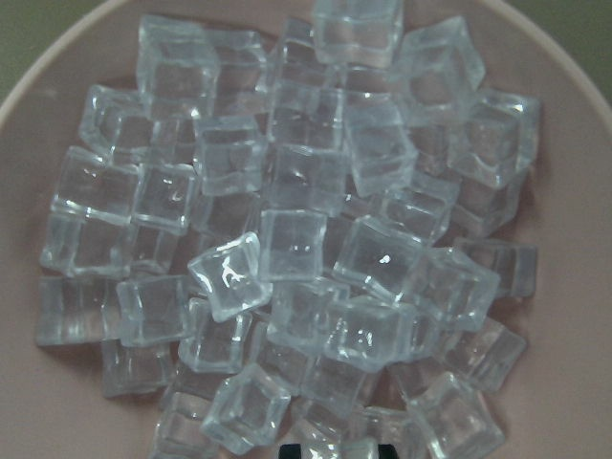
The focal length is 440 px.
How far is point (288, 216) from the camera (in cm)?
15.8
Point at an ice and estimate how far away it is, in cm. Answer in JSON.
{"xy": [356, 31], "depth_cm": 14.7}
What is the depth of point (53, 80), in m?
0.134
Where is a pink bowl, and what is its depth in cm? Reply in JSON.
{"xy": [553, 404], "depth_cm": 14.5}
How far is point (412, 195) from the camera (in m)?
0.159
